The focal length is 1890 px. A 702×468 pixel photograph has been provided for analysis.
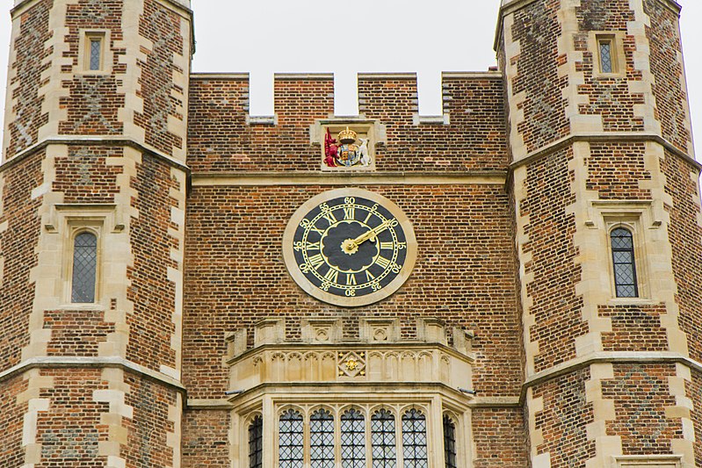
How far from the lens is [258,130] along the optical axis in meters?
31.1

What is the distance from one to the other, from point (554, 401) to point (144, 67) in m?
8.49

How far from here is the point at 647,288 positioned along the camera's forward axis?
28.3 meters

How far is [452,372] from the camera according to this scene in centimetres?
2862

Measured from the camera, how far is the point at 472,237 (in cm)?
3020

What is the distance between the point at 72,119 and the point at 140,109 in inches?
42.1

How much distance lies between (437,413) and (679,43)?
321 inches

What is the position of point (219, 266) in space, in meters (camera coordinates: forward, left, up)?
(29.80, 2.07, -0.51)

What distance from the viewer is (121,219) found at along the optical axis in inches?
1123

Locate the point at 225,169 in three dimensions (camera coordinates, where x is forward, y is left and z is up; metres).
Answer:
(30.64, 2.03, 1.04)

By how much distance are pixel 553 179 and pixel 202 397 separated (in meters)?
6.39

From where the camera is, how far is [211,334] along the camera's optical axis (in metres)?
29.2

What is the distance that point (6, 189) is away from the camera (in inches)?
1165

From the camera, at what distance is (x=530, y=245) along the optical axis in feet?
96.2

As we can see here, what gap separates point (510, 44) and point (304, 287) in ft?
18.0

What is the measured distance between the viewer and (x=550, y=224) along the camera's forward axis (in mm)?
29188

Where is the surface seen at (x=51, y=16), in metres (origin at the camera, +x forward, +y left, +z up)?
(30.73, 4.86, 3.53)

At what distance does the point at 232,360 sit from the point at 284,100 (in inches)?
193
